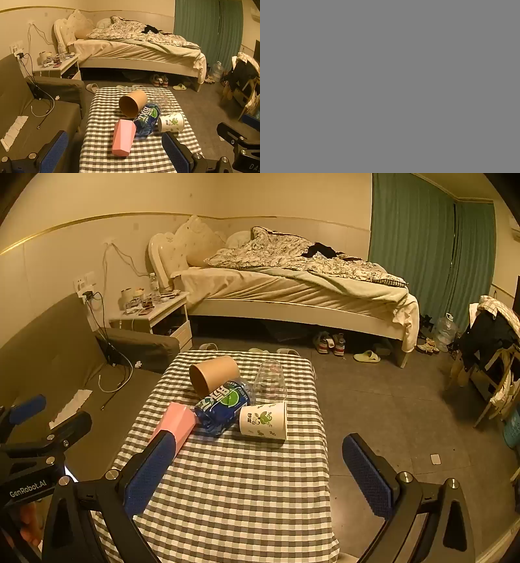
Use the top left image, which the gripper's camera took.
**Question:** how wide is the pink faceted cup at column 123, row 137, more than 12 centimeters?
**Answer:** No.

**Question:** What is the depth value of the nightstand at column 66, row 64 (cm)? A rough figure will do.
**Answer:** Approx. 103 centimeters.

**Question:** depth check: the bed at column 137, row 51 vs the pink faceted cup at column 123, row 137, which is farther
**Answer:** The bed.

